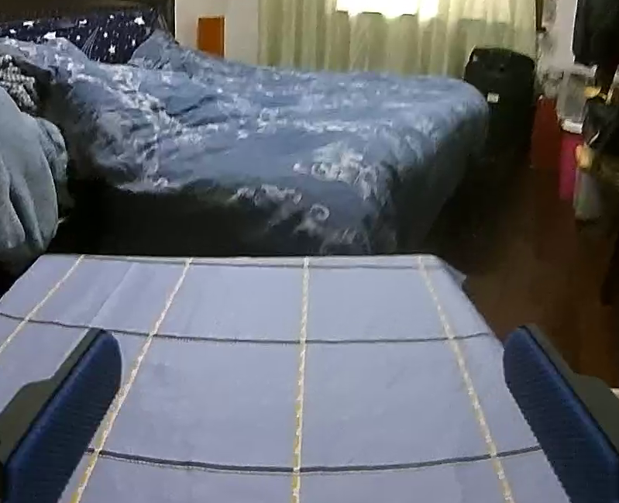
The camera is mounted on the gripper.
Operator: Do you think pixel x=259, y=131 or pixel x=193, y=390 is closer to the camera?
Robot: That's pixel x=193, y=390.
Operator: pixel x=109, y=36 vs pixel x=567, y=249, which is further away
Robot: I think pixel x=109, y=36.
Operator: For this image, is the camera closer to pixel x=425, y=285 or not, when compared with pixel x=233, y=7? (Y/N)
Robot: Y
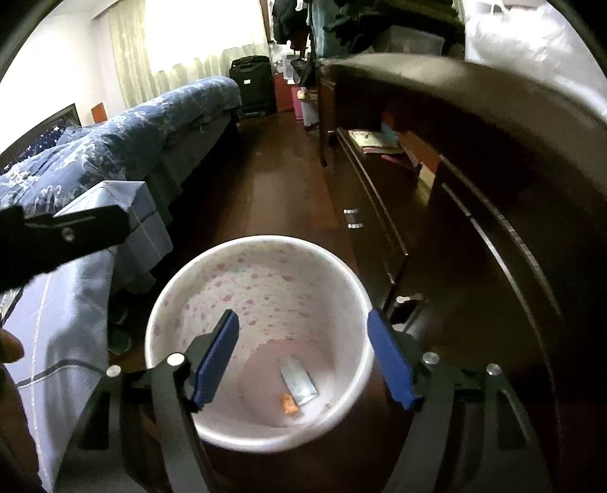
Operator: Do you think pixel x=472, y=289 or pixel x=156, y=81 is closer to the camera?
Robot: That's pixel x=472, y=289.
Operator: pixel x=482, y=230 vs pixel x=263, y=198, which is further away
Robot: I think pixel x=263, y=198.
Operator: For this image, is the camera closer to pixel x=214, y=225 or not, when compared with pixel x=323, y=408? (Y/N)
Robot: N
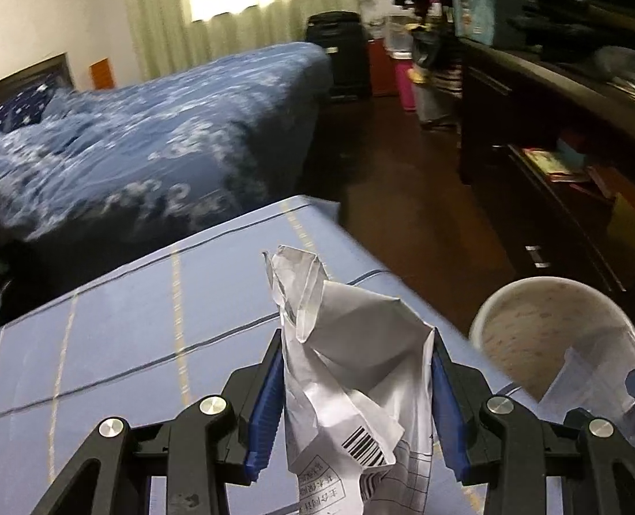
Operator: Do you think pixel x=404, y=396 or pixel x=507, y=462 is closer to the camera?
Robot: That's pixel x=507, y=462.
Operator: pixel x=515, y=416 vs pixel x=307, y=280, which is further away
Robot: I think pixel x=307, y=280.
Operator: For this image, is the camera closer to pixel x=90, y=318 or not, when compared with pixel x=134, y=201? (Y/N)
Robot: Y
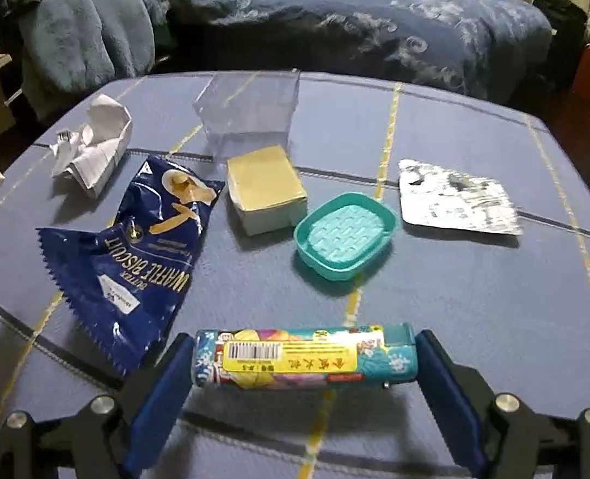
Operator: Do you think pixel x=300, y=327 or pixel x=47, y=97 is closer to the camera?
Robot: That's pixel x=300, y=327.
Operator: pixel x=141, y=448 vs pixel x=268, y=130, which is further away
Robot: I think pixel x=268, y=130.
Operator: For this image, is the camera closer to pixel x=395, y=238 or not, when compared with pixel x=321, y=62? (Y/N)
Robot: Y
